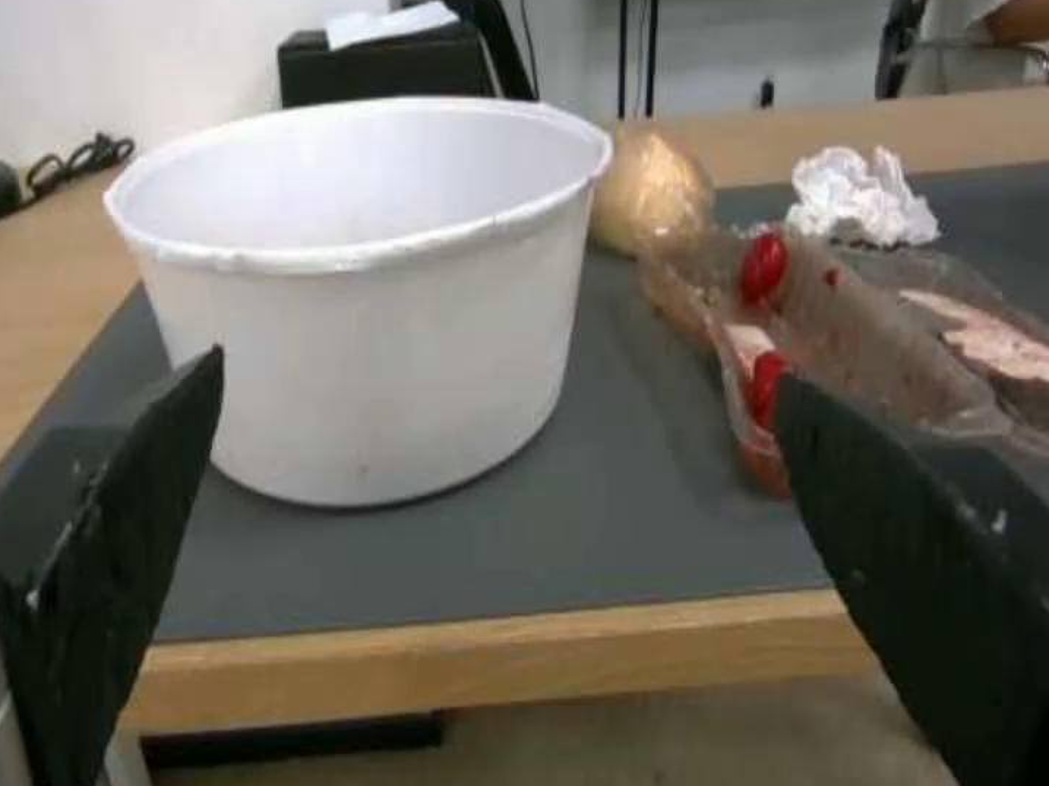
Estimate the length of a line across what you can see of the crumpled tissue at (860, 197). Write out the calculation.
Real span ≈ 8.2 cm
Edges: (796, 197), (923, 197)
Span in the image = 923 - 796 = 127 px
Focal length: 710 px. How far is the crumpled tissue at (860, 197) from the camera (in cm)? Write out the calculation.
Distance = focal length · real span / span in the image = 710 · 8.2 / 127 = 45.8 cm
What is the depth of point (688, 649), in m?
0.251
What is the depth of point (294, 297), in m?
0.250
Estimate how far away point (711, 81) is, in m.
2.996
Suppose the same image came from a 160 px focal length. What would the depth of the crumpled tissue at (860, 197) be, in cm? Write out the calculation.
Distance = focal length · real span / span in the image = 160 · 8.2 / 127 = 10.3 cm
